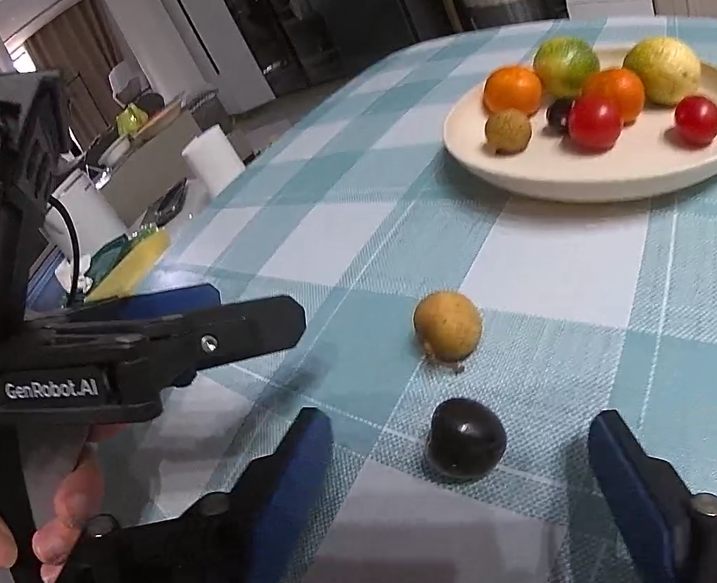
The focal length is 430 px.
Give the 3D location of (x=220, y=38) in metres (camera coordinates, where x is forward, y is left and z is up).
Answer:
(2.698, 1.119, 1.829)

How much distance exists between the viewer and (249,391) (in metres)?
0.215

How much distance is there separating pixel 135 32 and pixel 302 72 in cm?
157.2

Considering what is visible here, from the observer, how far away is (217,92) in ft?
5.522

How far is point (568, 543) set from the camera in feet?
0.336

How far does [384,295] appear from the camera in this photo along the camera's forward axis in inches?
8.36

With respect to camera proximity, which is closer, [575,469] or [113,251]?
[575,469]

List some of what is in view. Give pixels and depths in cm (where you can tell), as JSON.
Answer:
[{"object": "dark plum", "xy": [465, 439], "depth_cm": 12.3}, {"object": "cream plate", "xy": [580, 178]}, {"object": "loose brown longan", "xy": [447, 326], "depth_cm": 15.8}]

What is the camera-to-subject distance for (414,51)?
549 millimetres

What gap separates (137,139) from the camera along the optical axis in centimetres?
116.3

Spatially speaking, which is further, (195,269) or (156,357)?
(195,269)

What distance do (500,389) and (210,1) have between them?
3.325m

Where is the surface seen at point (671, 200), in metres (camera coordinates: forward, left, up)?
(0.170, -0.151, 0.048)

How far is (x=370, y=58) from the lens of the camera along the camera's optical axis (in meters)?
2.152

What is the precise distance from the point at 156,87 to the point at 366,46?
75.77 inches

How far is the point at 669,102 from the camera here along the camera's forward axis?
0.213 m

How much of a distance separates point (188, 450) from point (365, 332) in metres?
0.116

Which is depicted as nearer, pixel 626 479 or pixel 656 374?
pixel 626 479
